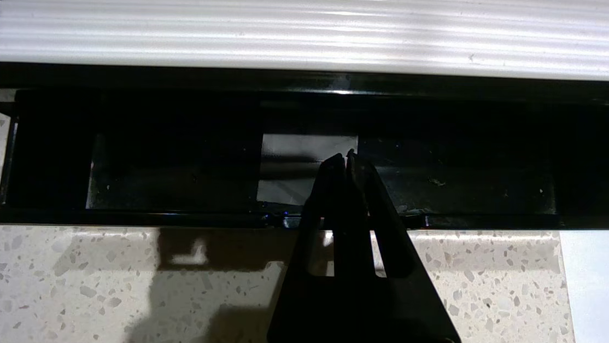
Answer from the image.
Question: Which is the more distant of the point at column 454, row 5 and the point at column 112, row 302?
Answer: the point at column 112, row 302

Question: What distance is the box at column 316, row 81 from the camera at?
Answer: 0.096 m

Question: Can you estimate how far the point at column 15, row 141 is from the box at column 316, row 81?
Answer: 0.089 m

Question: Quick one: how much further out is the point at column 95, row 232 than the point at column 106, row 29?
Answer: 0.051 m

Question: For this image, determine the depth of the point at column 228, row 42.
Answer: 0.098 m

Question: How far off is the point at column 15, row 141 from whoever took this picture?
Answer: 0.106 m

